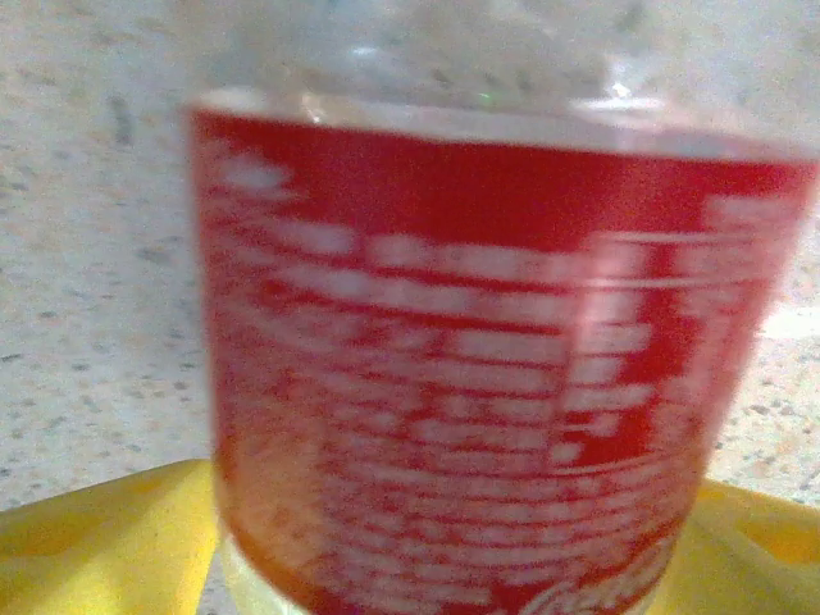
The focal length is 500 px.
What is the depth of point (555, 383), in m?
0.075
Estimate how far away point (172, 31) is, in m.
0.081
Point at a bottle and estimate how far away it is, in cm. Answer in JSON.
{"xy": [496, 240], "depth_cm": 7.2}
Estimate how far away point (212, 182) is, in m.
0.089
